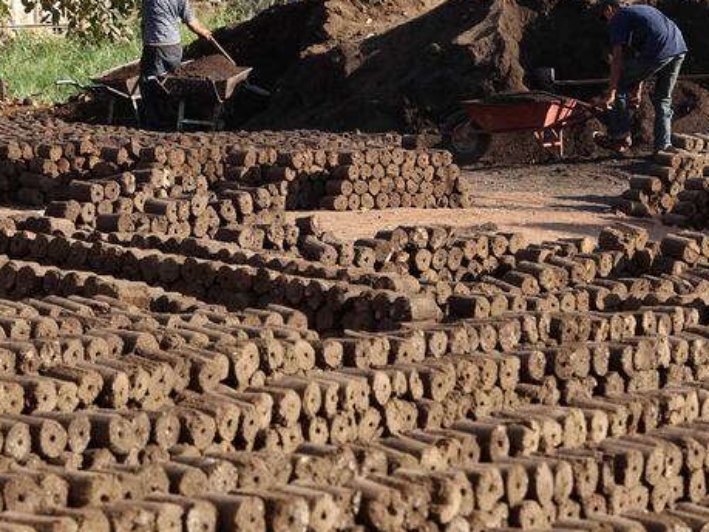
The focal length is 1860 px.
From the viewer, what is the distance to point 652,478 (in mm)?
6309

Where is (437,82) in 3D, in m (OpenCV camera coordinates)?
(0.96, -2.11, 21.43)

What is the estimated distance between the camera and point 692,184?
15.2 metres

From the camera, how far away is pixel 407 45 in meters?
22.7

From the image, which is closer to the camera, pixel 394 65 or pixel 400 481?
pixel 400 481

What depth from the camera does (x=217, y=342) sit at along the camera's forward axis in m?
7.86

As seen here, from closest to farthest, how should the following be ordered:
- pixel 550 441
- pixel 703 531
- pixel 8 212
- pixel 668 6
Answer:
pixel 703 531 → pixel 550 441 → pixel 8 212 → pixel 668 6

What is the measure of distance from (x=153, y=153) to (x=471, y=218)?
8.71 feet

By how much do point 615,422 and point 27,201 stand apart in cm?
920

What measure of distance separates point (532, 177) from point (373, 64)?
4.40m

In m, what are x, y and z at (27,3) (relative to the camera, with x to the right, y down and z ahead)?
(-3.42, -2.74, 19.61)

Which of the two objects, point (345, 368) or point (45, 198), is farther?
point (45, 198)

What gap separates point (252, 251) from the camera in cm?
1078

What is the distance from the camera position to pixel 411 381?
730 cm

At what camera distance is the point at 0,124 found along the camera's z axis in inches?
710

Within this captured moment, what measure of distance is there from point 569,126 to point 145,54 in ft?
14.1

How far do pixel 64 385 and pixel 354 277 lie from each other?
3125 mm

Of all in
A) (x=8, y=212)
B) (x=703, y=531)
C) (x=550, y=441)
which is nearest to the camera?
(x=703, y=531)

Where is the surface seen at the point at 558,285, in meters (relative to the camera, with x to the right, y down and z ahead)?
(1.15, 0.11, 10.47)

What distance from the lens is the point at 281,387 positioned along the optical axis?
6.96m

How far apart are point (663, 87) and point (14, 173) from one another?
21.2ft

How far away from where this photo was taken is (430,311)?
9.09m

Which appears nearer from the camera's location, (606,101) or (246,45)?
(606,101)
